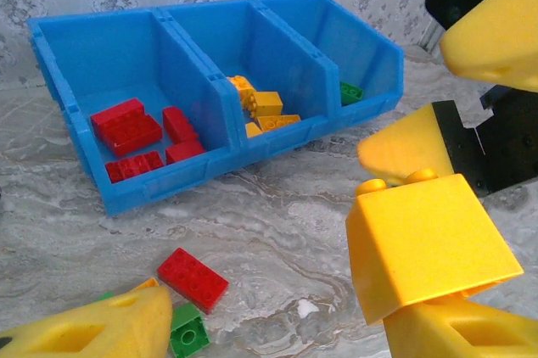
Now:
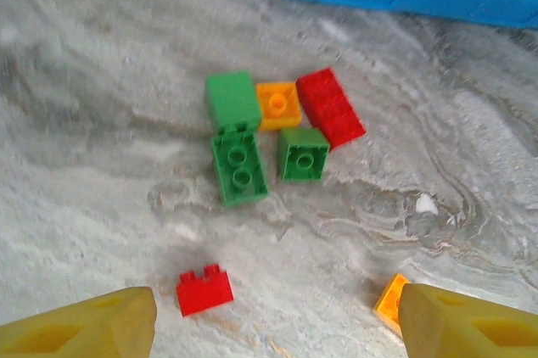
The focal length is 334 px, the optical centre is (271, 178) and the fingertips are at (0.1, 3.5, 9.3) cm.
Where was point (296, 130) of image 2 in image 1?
[170, 316]
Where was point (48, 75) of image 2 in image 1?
out of view
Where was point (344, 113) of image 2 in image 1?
[205, 276]
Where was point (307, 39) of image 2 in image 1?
[155, 230]
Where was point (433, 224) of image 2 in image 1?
[319, 320]
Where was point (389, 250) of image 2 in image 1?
out of view
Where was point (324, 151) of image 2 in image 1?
[198, 320]
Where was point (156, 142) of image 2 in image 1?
out of view
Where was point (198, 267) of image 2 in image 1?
out of view
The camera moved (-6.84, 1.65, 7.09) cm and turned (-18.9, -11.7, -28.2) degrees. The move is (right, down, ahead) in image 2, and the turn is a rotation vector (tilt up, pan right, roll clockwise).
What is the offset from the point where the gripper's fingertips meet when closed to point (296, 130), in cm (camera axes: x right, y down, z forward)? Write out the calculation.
Match in image 1: (170, 316)
Lens distortion: small
With the camera's turn undone = (170, 316) rotated by (18.9, 11.7, 28.2) degrees = (220, 158)
Disparity in x = 220 − 296 = -76 px
Pixels from centre = 220 − 271 = -51 px
Depth = (focal length × move right − pixels from centre × move ahead) / disparity = (334 × (-6.84) − (-51) × 7.09) / (-76) = (-2284.56 − (-361.59)) / (-76) = -1922.97 / (-76) = 25.3 cm
Right of the camera = (x − centre x) × depth / focal length = (296 − 271) × 25.3 / 334 = 1.9 cm
Down from the camera = (y − centre y) × depth / focal length = (130 − 178) × 25.3 / 334 = -3.6 cm
From the fingertips = (right, down, depth) − fingertips = (1.9, -3.6, 25.3) − (0.1, 3.5, 9.3) = (1.8, -7.1, 16.0) cm
Between the fingers? no
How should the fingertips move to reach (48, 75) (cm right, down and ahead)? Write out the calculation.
Match in image 1: out of view, so can't triangulate
Depth by eye ≈ 24.1 cm
Right of the camera ≈ -16.3 cm
Down from the camera ≈ -7.6 cm
From the fingertips = (right, down, depth) − fingertips = (-16.3, -7.6, 24.1) − (0.1, 3.5, 9.3) = (-16.4, -11.1, 14.8) cm
Between the fingers? no
